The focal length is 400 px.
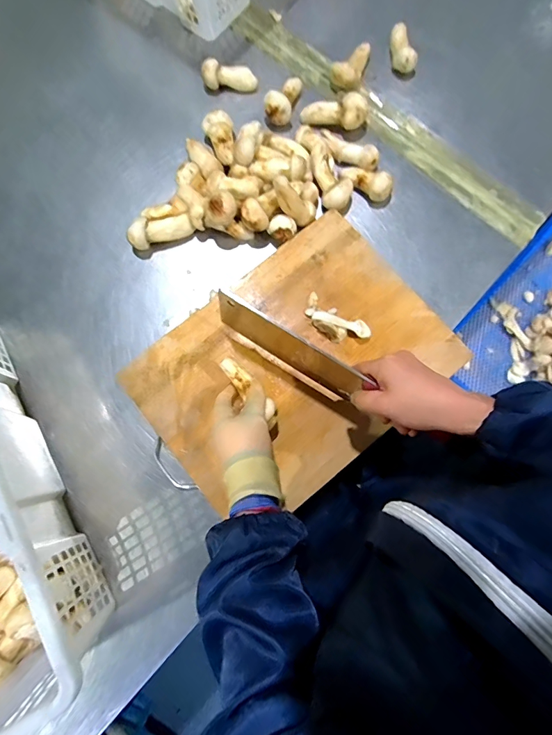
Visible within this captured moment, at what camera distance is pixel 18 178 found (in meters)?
0.609

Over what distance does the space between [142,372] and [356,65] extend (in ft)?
1.821

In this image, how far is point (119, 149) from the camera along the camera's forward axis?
2.066 feet

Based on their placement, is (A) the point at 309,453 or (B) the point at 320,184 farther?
(B) the point at 320,184

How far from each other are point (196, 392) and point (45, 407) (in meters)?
0.206

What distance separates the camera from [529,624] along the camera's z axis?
16.6cm

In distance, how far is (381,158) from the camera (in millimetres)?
589

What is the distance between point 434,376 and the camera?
1.240 feet

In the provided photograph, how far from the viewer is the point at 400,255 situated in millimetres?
567

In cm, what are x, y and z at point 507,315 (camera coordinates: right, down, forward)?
(39.9, -8.9, 69.3)

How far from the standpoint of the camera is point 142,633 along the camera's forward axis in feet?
1.618

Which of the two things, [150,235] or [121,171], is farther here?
[121,171]

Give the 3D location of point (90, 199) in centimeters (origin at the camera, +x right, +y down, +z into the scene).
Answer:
(-27.8, -25.2, 60.2)

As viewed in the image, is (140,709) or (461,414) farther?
(140,709)

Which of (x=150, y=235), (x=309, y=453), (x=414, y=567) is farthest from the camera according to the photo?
(x=150, y=235)

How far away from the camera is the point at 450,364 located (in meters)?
0.512

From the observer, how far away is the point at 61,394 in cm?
53.9

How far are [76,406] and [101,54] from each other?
583 mm

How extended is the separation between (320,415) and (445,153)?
0.425 m

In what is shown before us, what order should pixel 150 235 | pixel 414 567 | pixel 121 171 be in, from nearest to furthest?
pixel 414 567, pixel 150 235, pixel 121 171

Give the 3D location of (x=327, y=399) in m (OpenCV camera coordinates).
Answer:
(0.065, 0.041, 0.510)

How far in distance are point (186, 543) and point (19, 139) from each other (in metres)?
0.654

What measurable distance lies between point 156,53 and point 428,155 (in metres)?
0.471
